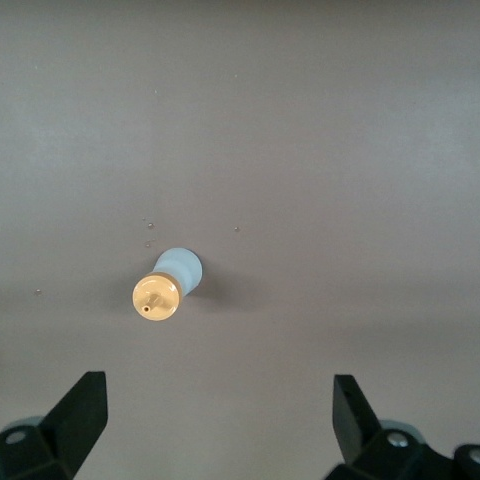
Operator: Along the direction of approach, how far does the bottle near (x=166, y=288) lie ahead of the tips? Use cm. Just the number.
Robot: 27.2
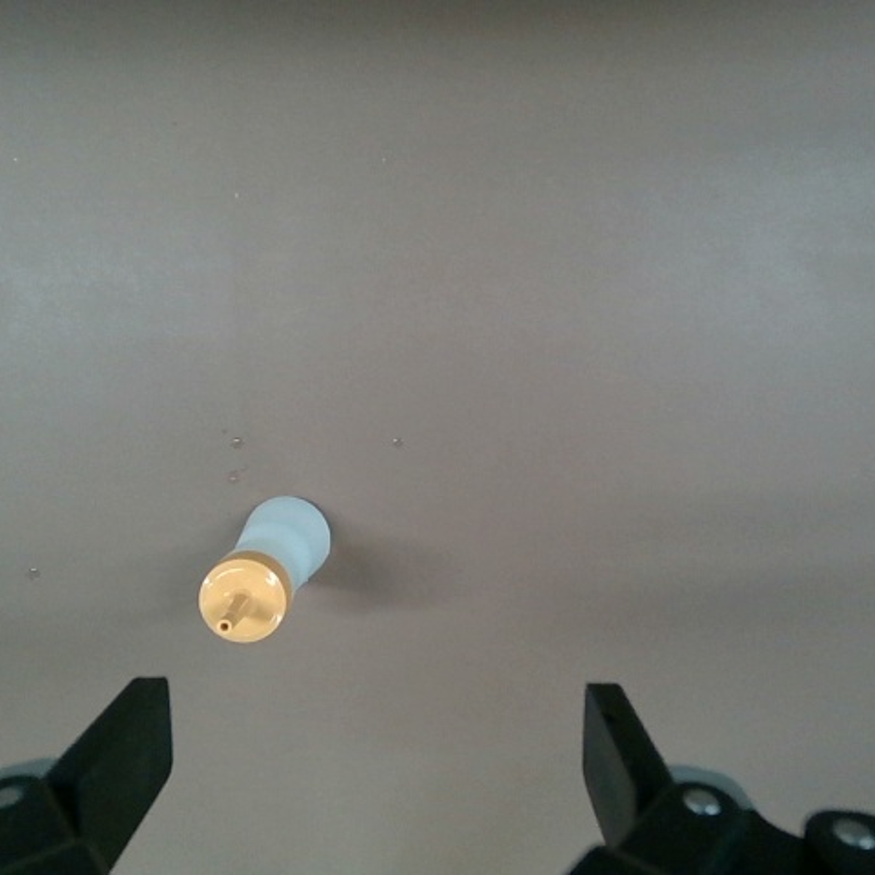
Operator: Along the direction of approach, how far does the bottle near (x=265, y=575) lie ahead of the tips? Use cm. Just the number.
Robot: 25.7
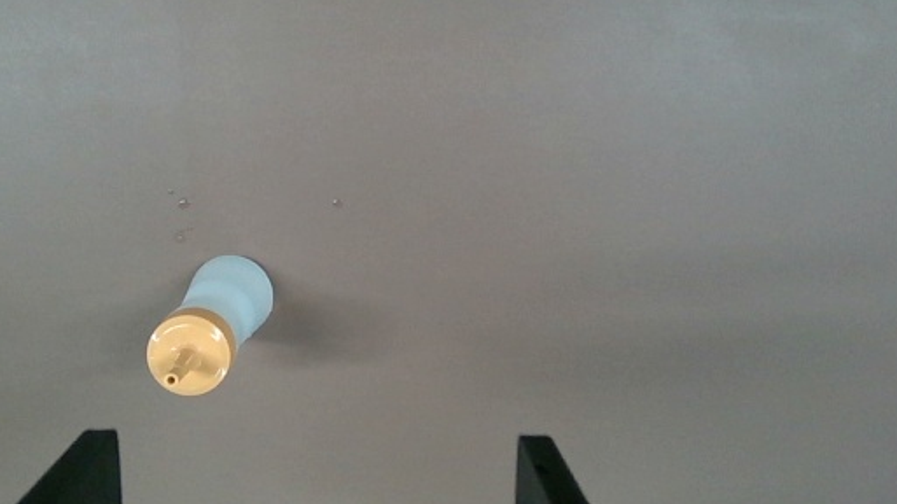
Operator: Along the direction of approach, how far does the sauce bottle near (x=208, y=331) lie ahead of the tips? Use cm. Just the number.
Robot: 25.6
